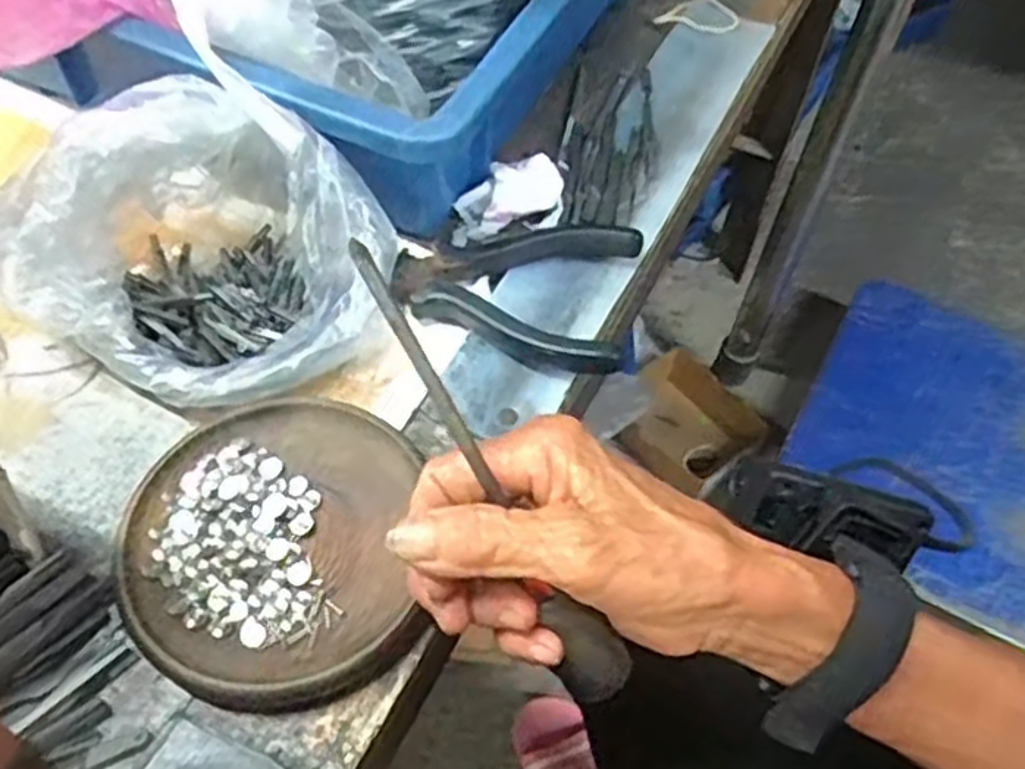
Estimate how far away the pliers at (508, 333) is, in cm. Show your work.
Edge pixels: (391, 289), (642, 237)
Real size across the view ≈ 11.2 cm
Size in pixels = √((642 − 391)² + (289 − 237)²) = 256 px
Focal length ≈ 900 px
Depth = focal length × real size ÷ size in pixels = 900 × 11.2 ÷ 256 = 39.4 cm
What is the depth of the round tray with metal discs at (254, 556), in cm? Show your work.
Edge pixels: (119, 612), (424, 612)
Real size across the view ≈ 11.1 cm
Size in pixels = 424 − 119 = 305 px
Depth = focal length × real size ÷ size in pixels = 900 × 11.1 ÷ 305 = 32.8 cm
